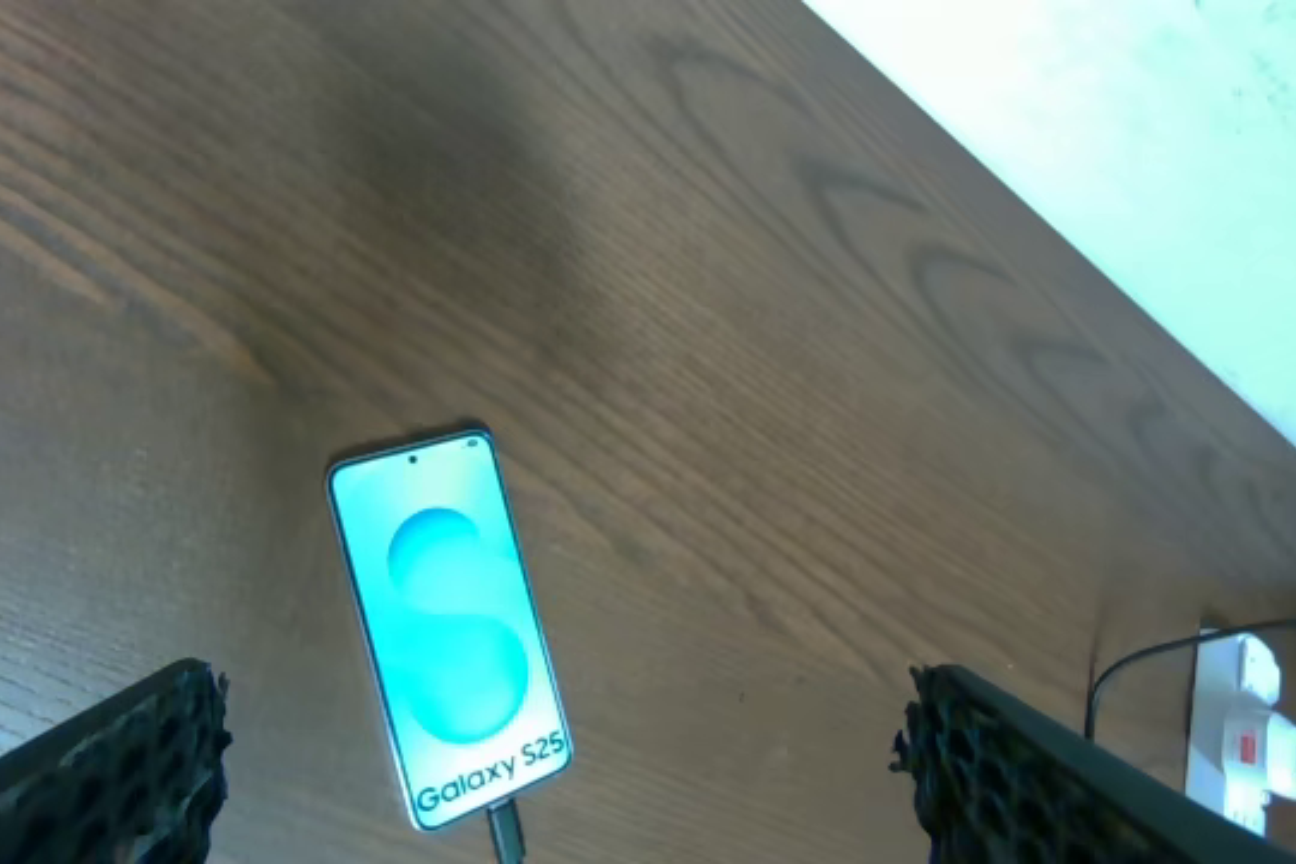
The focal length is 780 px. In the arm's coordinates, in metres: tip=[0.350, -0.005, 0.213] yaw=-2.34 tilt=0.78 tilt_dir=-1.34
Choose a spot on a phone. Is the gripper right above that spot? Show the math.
Phone: pixel (478, 735)
Spot straight below the gripper: (277, 613)
Offset right in the image ≈ 0.078 m
Offset up in the image ≈ -0.048 m
Image right, in the arm's axes = (cos(yaw), sin(yaw)) = (cos(-2.34), sin(-2.34)) = (-0.696, -0.718)
Image up, in the arm's axes = (-sin(yaw), cos(yaw)) = (0.718, -0.696)
Move = offset right × image right + offset up × image up = 0.078 × (-0.696, -0.718) + (-0.048) × (0.718, -0.696) = (-0.089, -0.023) m
Target = tip + move = (0.350, -0.005) + (-0.089, -0.023) = (0.261, -0.028) m
Distance to move = √((-0.089)² + (-0.023)²) = 0.092 m
Lined up (within 0.02 m)? 0.092 ≥ 0.02, so no
